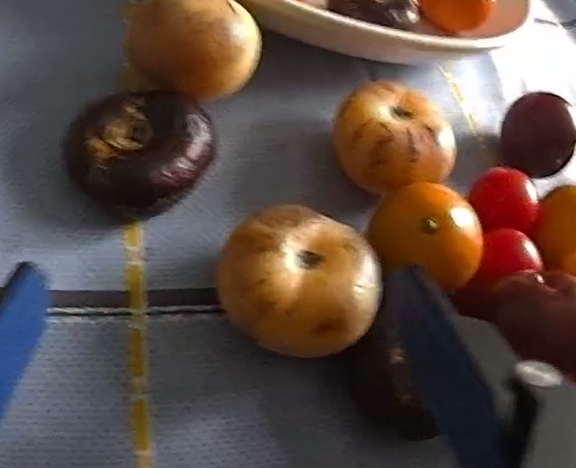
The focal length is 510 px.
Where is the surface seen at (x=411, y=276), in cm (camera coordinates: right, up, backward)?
(2.7, -1.0, -11.1)

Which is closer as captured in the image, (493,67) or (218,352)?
(218,352)

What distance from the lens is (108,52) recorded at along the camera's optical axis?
0.18 metres

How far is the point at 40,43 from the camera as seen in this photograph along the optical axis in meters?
0.18

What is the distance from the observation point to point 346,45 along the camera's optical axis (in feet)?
0.62

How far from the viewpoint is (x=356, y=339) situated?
0.444 ft

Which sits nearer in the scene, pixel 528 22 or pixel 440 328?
pixel 440 328

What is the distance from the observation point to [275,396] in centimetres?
14.2

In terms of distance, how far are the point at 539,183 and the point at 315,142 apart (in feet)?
0.38

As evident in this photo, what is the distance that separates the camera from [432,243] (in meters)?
0.14

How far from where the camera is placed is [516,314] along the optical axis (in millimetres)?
132

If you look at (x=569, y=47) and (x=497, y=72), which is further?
(x=569, y=47)

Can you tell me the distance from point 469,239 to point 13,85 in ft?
0.54

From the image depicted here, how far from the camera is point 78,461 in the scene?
0.12m

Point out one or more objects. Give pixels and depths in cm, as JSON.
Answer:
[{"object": "flat dark purple fruit", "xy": [138, 148], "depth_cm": 14.7}, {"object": "tan round fruit", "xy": [300, 277], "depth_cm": 13.2}]

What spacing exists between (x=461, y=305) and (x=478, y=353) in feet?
0.24

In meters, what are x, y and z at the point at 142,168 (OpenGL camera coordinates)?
(-0.042, 0.018, -0.144)

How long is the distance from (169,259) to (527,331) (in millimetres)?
106
